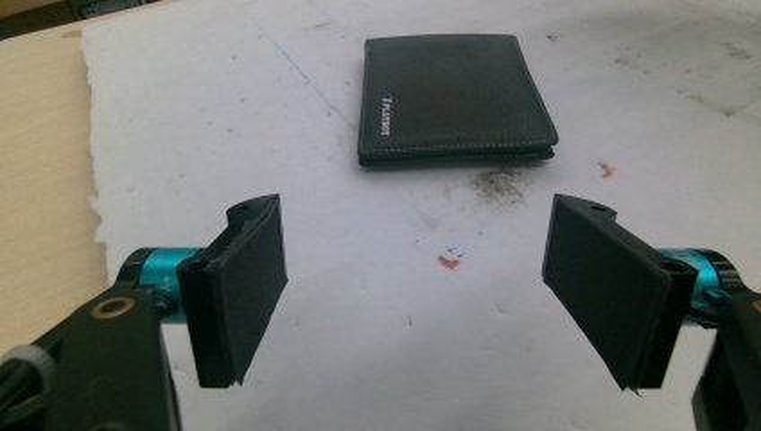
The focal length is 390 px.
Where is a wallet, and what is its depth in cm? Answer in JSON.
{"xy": [454, 97], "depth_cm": 21.2}
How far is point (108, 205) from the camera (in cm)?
19.4
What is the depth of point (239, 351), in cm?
7.6
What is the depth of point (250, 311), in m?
0.08
